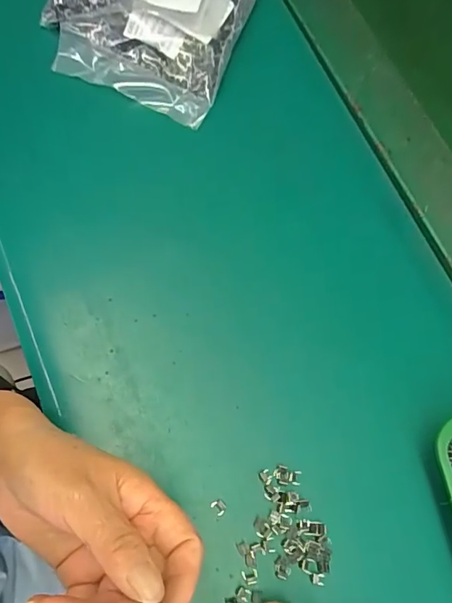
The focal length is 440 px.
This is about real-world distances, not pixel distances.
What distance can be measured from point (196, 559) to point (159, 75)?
35.2cm

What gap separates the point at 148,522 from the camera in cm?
20.3

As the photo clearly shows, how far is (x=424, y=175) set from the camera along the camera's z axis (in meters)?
0.385

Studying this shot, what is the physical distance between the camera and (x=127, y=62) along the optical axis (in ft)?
1.241

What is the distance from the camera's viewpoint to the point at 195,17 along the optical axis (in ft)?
1.223

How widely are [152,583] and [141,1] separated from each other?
1.296 feet

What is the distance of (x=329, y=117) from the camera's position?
1.278ft

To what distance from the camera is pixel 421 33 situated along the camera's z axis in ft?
1.627

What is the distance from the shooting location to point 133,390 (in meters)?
0.276

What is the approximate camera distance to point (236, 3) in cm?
40.6

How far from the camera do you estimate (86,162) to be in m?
0.481

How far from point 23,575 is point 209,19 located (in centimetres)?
47.6

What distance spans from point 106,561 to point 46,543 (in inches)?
2.23

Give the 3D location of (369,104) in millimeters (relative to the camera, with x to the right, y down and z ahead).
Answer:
(110, -148, 399)

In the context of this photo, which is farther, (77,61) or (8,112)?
(8,112)

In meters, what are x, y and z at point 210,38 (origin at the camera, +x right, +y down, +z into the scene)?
(-0.017, -0.192, 0.377)

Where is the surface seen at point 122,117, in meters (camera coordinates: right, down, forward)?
(-0.093, -0.149, 0.402)

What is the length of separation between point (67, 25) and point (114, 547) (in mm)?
389

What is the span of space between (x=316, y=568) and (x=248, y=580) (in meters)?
0.042
